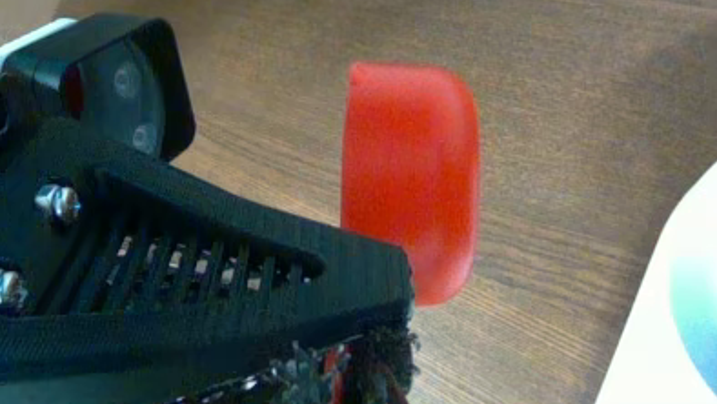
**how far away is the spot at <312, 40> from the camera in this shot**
46.1 cm or so.

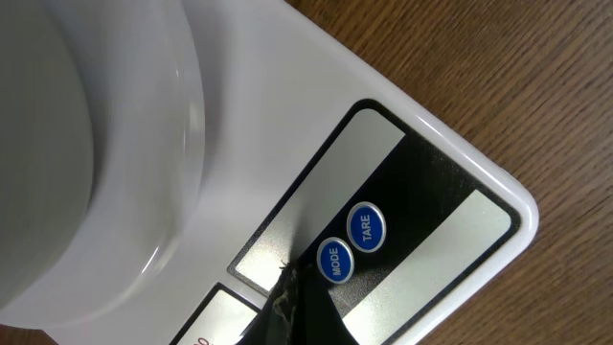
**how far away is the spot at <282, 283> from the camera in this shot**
9.7 cm or so.

